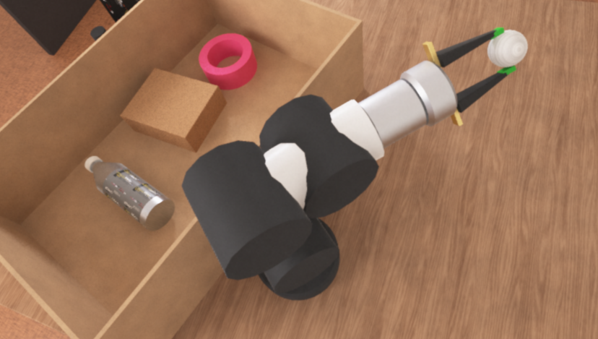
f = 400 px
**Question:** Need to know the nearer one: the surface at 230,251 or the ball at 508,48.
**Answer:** The surface at 230,251, I think.

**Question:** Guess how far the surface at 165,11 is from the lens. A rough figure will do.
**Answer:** Roughly 32 in.

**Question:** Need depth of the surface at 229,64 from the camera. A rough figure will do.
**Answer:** Estimated at 35 in.

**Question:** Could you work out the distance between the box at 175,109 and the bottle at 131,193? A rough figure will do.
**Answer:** 7 in

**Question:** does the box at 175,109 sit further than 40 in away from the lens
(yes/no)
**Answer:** no

